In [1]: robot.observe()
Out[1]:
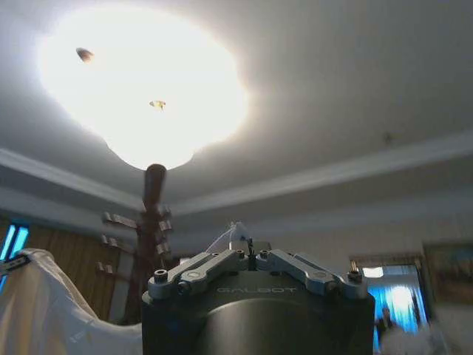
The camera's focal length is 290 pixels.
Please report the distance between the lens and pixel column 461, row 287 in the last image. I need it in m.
~2.65 m

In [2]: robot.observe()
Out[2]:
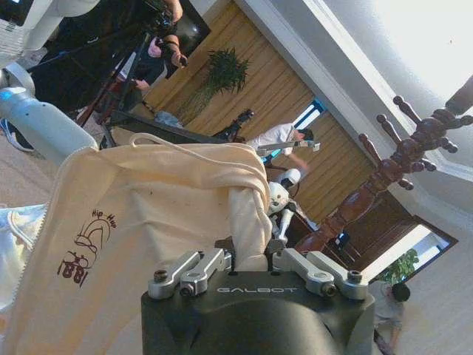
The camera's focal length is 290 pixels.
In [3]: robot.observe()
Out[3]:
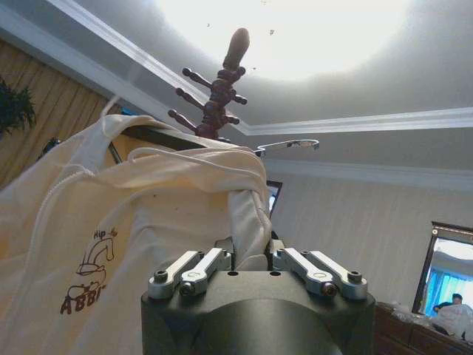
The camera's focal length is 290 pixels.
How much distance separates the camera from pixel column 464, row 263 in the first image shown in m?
~2.67 m

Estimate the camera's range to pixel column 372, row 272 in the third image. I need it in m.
~3.36 m

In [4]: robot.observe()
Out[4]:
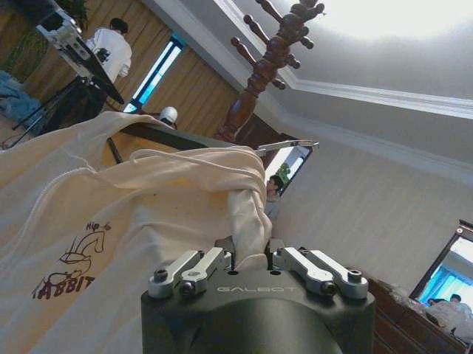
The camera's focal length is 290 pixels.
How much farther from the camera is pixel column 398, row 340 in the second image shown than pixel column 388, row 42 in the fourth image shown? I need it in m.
1.22 m

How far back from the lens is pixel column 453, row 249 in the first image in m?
~2.73 m

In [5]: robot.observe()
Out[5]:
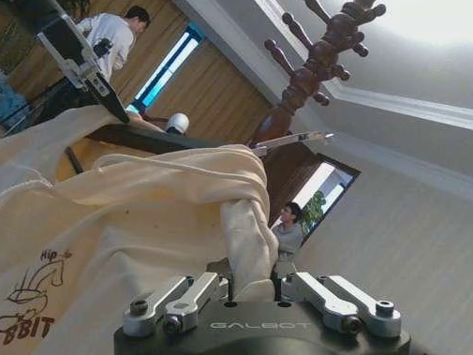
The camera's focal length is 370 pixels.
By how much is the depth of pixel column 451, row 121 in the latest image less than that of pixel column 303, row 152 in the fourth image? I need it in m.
1.85 m

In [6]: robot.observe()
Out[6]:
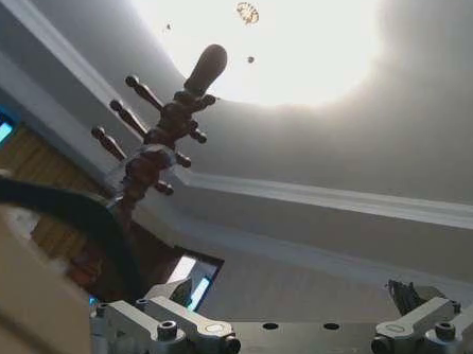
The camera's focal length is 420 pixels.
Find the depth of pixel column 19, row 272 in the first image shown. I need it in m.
~0.48 m

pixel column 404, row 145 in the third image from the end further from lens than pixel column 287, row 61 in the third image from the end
Yes

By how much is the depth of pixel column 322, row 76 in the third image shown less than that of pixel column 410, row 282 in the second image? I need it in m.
1.38 m

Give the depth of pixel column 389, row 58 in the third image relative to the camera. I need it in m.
~2.10 m

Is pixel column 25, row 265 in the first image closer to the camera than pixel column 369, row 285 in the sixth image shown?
Yes

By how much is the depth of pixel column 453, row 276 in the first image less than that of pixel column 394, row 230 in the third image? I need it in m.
0.67 m

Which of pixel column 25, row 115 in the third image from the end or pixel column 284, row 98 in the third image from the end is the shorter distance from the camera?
Pixel column 25, row 115 in the third image from the end

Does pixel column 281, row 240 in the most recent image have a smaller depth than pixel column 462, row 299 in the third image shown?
No

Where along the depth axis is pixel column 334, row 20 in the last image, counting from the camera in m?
~1.94 m

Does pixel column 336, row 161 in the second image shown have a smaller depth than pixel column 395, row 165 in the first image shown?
No

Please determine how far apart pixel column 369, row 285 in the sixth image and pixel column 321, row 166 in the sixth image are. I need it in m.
~1.43 m

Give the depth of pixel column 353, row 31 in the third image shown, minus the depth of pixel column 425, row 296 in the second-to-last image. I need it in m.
-1.46 m

